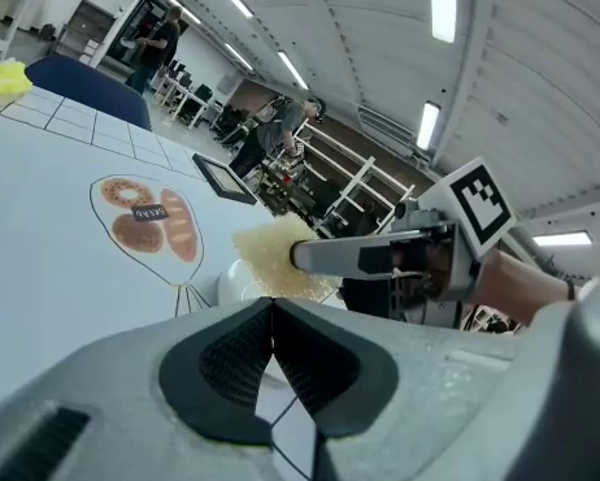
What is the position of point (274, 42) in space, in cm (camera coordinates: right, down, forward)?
(-38.8, -404.3, 276.1)

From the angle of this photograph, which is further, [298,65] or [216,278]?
[298,65]

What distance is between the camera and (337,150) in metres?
4.006

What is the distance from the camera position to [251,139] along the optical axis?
1.756 m

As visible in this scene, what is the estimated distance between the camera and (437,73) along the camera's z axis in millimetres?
1630

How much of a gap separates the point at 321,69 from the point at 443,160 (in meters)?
2.960

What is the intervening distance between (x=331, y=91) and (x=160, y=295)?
15.855 feet

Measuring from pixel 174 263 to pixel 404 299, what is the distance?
8.86 inches

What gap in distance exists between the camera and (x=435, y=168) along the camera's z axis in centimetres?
346.5

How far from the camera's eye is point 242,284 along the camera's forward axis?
8.21 inches

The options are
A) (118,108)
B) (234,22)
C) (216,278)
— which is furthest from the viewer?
(234,22)

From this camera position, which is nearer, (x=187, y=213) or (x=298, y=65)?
(x=187, y=213)

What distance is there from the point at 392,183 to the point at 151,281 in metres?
4.253

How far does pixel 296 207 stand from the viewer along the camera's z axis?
12.212 ft

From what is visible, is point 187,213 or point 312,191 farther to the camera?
point 312,191

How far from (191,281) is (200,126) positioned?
16.315ft

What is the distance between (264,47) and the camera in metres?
2.890

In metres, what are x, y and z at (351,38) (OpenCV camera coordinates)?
(0.859, -2.785, 1.879)

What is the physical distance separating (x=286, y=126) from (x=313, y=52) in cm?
254.4

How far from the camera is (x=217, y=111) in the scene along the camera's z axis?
11.977 feet

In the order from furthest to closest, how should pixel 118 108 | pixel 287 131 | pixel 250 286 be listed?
pixel 287 131 > pixel 118 108 > pixel 250 286

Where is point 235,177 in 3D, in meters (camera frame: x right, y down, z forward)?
(-0.166, -0.162, 0.471)

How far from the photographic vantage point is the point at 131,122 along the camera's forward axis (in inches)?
10.91
